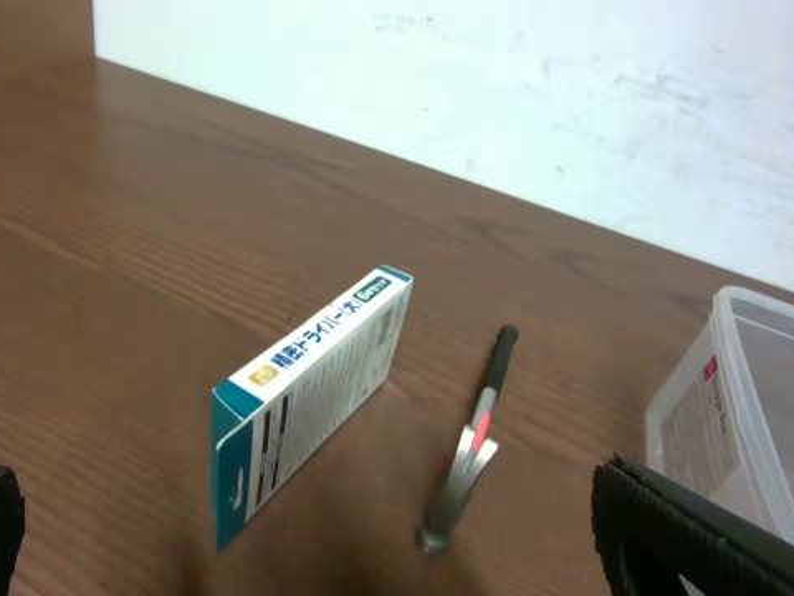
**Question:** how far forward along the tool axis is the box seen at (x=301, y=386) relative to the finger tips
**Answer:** Approx. 4.7 in.

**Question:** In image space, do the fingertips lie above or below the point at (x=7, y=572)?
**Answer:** Above.

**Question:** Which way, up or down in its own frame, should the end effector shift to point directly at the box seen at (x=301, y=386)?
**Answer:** Down.

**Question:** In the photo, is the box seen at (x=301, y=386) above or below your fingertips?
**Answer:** Above.

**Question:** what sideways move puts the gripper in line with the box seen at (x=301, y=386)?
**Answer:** Left: 0.4 in.

